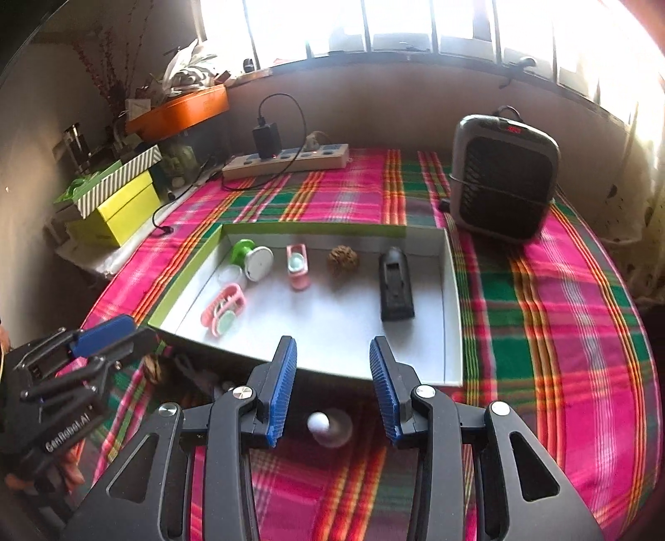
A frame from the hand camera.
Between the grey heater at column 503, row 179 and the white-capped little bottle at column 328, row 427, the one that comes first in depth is the white-capped little bottle.
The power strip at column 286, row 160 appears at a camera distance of 43 centimetres.
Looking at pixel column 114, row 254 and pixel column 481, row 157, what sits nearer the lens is pixel column 481, row 157.
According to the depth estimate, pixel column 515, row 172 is 18 centimetres from the camera.
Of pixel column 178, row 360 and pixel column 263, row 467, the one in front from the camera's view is pixel column 263, row 467.
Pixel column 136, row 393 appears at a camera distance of 17 centimetres.
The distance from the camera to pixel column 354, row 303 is 21 centimetres.
